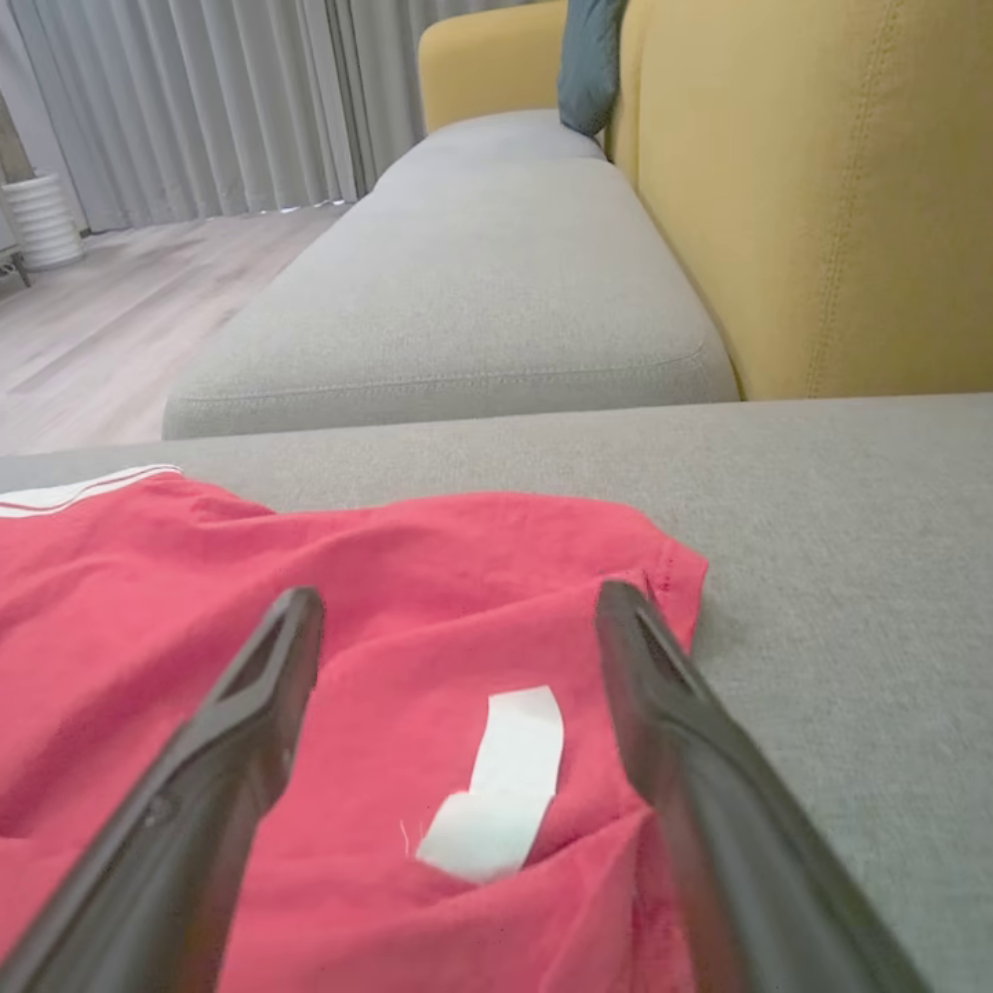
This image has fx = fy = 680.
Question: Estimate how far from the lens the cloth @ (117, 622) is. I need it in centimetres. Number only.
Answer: 28.4

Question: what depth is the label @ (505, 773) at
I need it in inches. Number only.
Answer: 7.6

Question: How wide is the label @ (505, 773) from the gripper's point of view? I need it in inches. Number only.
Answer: 0.9

